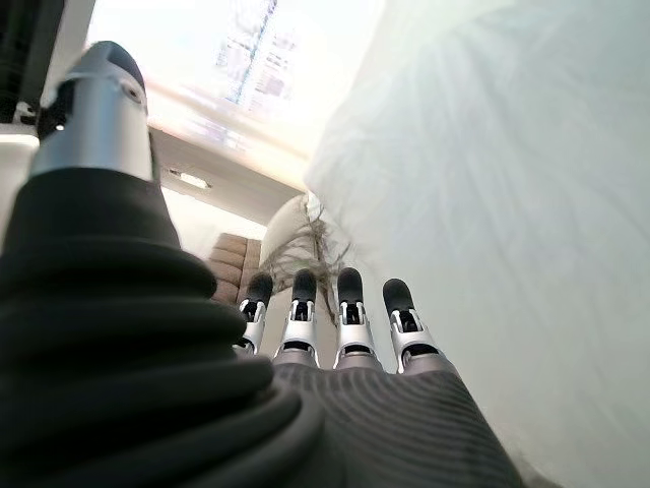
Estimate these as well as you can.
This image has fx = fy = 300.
Measure the straight-line distance from the spot at pixel 565,403 to the spot at pixel 613,237. (Unit: mm) Roughly is fine. Just the number. -> 133
Measure the straight-line distance from the spot at pixel 564,321 to the spot at pixel 409,78. (Unit: mm) Roughly is fine. Just the number. -> 526
More than 100 mm between the camera and the spot at pixel 564,321? -> Yep
What's the range from the camera to the spot at pixel 565,403 (mm)? Roughly is fine. Just the number. -> 234
What is the depth value of the spot at pixel 541,360 (mm)? Roughly is fine. Just the number. -> 250
From where the camera sits, does the spot at pixel 613,237 lie nearer than the spot at pixel 409,78? -> Yep
Work out how far the spot at pixel 465,230 is from the spot at pixel 386,241. (Unit: mm) Roughly is fine. Just the number. -> 156
